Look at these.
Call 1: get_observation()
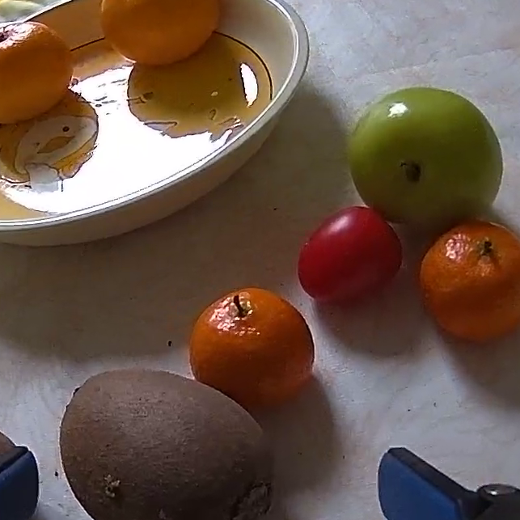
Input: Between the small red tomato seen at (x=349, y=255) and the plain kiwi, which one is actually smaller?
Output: small red tomato
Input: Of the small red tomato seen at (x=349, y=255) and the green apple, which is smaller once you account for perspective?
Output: small red tomato
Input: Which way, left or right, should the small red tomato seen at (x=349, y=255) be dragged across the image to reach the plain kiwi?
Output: left
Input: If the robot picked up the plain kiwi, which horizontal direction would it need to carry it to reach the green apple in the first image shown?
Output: right
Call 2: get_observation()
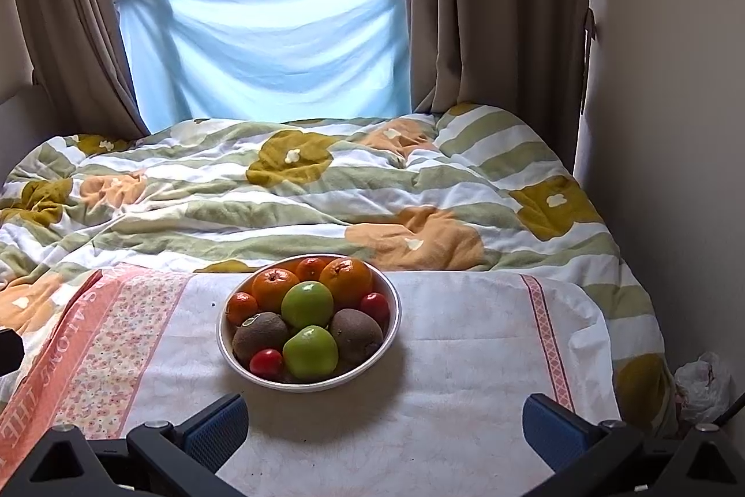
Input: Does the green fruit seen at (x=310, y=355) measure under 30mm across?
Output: No
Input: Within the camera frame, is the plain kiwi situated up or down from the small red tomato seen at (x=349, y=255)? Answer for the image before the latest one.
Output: down
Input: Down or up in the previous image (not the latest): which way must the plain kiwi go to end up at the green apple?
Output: up
